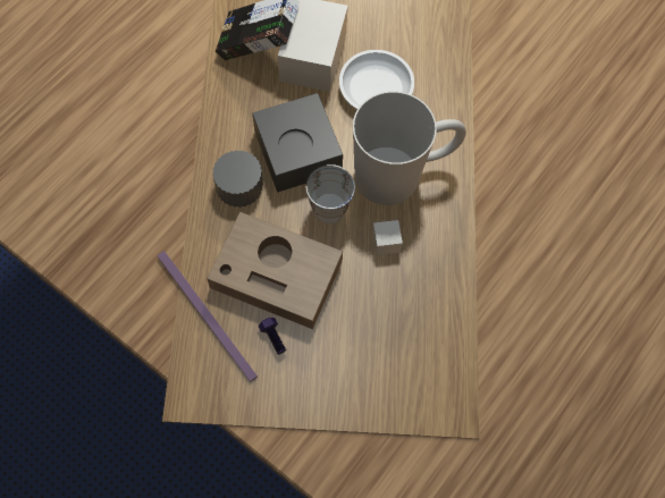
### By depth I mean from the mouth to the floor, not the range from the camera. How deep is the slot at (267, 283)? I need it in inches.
0.4 inches.

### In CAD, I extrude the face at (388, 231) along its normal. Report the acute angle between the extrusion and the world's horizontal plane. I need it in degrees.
90°.

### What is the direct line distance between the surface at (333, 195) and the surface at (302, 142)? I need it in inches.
2.4 inches.

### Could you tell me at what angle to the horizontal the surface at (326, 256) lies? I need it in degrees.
0°.

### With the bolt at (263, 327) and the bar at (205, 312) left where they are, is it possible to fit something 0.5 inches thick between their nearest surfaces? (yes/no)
Yes.

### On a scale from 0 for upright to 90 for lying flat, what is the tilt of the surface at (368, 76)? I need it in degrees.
90°.

